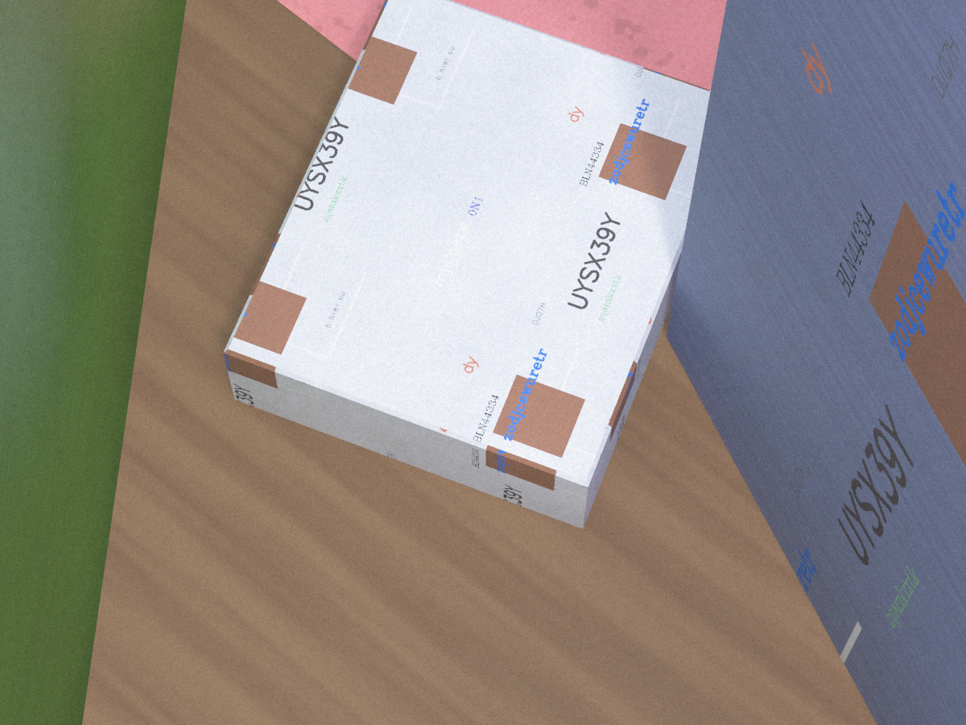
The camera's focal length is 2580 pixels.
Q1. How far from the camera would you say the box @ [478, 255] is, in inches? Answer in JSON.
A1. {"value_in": 20.0}

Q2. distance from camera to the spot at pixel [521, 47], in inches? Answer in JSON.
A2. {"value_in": 20.6}

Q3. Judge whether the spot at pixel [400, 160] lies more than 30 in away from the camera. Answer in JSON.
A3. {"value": false}

